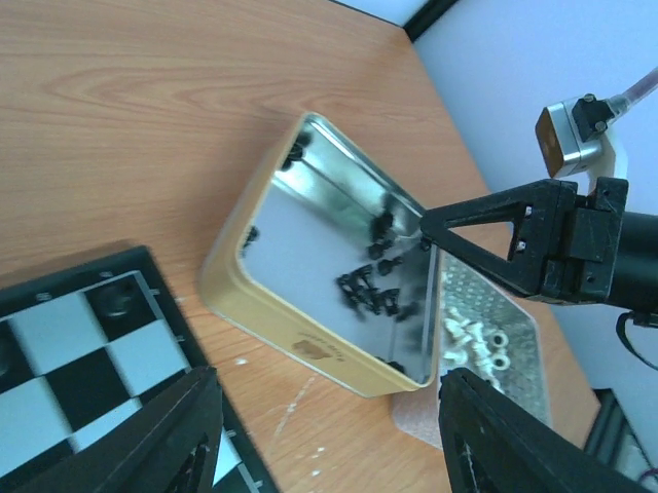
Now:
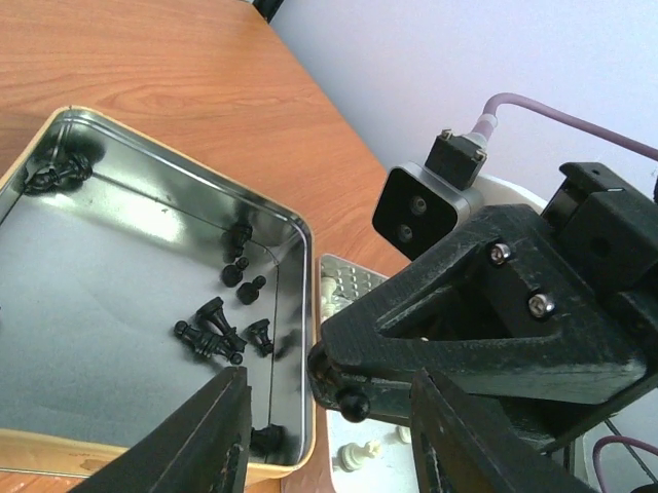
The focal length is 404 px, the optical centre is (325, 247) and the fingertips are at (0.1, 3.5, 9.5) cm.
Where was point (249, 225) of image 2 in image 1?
[392, 216]
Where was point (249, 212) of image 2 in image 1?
[396, 207]
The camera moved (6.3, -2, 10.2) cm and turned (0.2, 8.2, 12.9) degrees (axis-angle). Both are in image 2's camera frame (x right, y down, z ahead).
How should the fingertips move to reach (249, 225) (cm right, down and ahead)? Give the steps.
In image 1: (392, 216)
Lens distortion: small
Without the rotation = (392, 216) rotated by (-0.2, -8.2, -12.9) degrees = (326, 210)
Shift in x = 326 - 249 = 77 px
Pixels from centre = 326 - 325 = 1 px
Depth = (focal length * move right - pixels from centre * move ahead) / shift = (404 * 6.3 - 1 * 10.2) / 77 = (2545.2 - 10.2) / 77 = 2535 / 77 = 32.9 cm
Right of the camera = (x - centre x) * depth / focal length = (249 - 325) * 32.9 / 404 = -6.2 cm
Down from the camera = (y - centre y) * depth / focal length = (225 - 247) * 32.9 / 404 = -1.8 cm
From the fingertips = (right, down, depth) - fingertips = (-6.2, -1.8, 32.9) - (0.1, 3.5, 9.5) = (-6.3, -5.3, 23.4) cm
Between the fingers? no
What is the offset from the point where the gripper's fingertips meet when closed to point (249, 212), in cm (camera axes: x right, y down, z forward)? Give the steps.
In image 1: (396, 207)
Lens distortion: small
Without the rotation = (396, 207) rotated by (-0.2, -8.2, -12.9) degrees = (328, 201)
Shift in x = 328 - 249 = 79 px
Pixels from centre = 328 - 325 = 3 px
Depth = (focal length * move right - pixels from centre * move ahead) / shift = (404 * 6.3 - 3 * 10.2) / 79 = (2545.2 - 30.6) / 79 = 2514.6 / 79 = 31.8 cm
Right of the camera = (x - centre x) * depth / focal length = (249 - 325) * 31.8 / 404 = -6.0 cm
Down from the camera = (y - centre y) * depth / focal length = (212 - 247) * 31.8 / 404 = -2.8 cm
From the fingertips = (right, down, depth) - fingertips = (-6.0, -2.8, 31.8) - (0.1, 3.5, 9.5) = (-6.1, -6.3, 22.3) cm
Between the fingers? no
